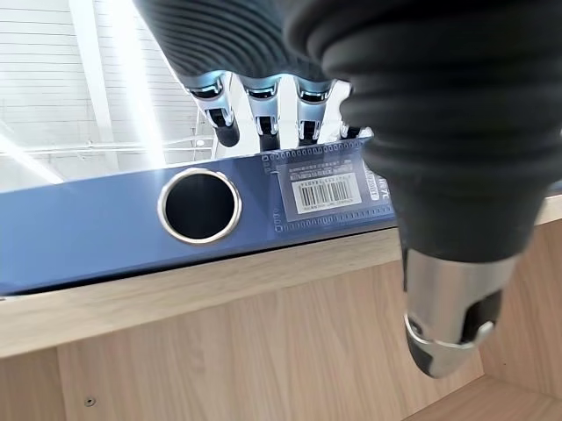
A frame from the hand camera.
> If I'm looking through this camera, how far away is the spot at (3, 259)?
I'd estimate 9.2 cm.
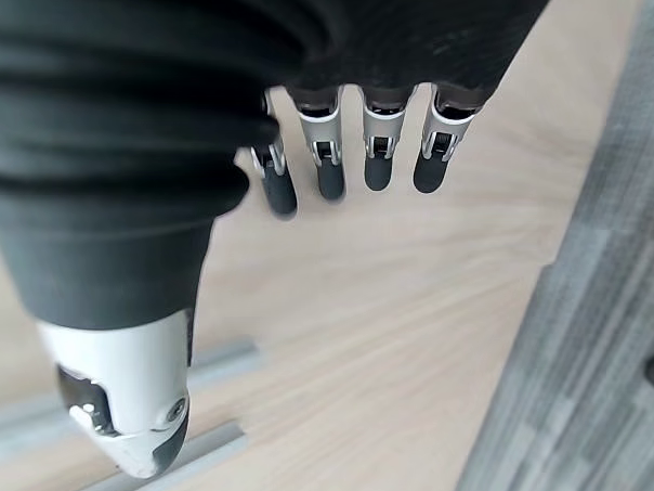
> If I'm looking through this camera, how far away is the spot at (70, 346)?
I'd estimate 6.4 cm.
